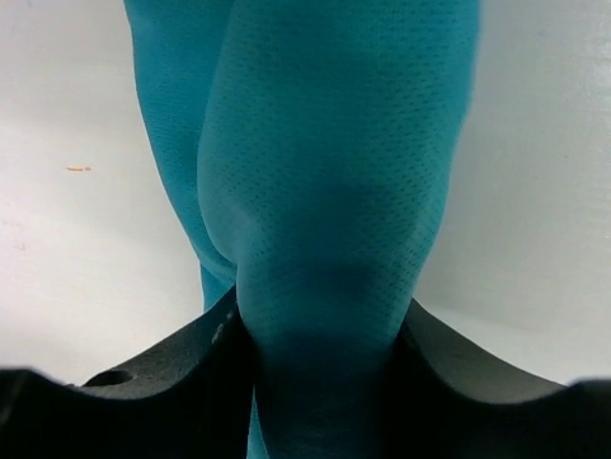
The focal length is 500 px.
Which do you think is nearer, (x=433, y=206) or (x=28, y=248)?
(x=433, y=206)

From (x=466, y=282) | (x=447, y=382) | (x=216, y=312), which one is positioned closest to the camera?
(x=447, y=382)

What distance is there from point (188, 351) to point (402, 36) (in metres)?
0.063

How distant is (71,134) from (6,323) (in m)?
0.159

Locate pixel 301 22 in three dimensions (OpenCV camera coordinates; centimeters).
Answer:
(-0.1, -3.0, 7.2)

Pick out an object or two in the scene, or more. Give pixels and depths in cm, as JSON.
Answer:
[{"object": "teal t-shirt", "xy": [338, 165], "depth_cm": 7.9}]

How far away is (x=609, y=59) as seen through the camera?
0.312ft

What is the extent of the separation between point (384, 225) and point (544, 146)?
51 mm

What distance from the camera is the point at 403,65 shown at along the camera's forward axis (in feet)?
0.239

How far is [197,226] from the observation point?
137 mm

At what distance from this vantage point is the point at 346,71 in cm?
7.3

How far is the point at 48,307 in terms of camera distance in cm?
24.3

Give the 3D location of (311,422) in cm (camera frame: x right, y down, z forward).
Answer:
(0.1, 3.9, 10.1)

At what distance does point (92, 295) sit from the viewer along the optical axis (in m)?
0.221

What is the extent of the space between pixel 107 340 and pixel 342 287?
18.6 centimetres

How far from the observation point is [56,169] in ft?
0.596

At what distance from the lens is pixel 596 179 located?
4.30 inches

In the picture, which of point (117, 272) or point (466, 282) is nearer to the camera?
point (466, 282)
